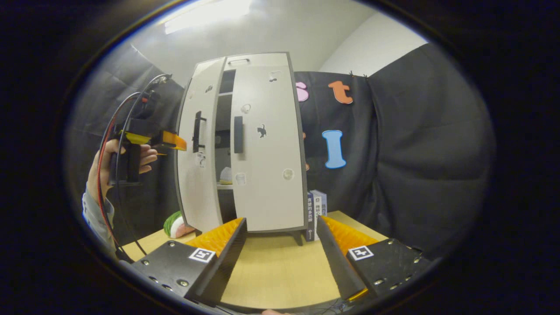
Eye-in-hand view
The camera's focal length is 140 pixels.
Q1. The shoe cabinet located at (267,144) is it farther from camera than the spot at pixel (210,242)? Reply YES or NO.
A1. YES

Q2. Is the spot at pixel (362,187) less than 50 cm from the camera? Reply YES or NO.
A2. NO

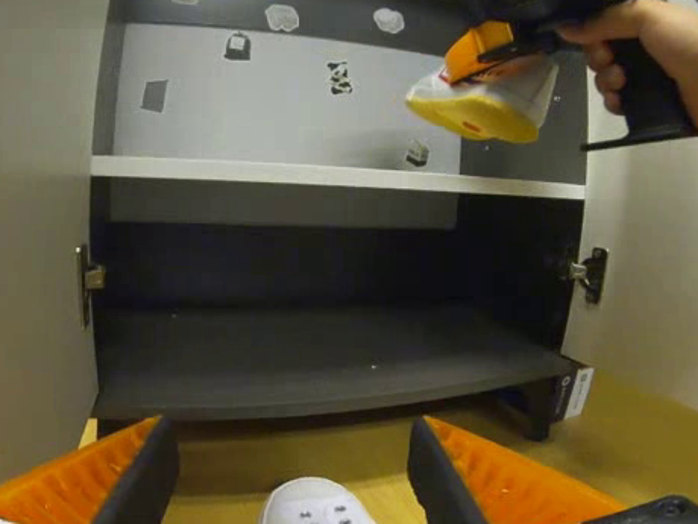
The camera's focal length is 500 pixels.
Q3. The spot at pixel (635,47) is it farther from camera than the spot at pixel (399,289)? Reply YES or NO.
A3. NO

Q4. Is the spot at pixel (182,43) less than 40 cm from the camera? Reply YES or NO.
A4. NO

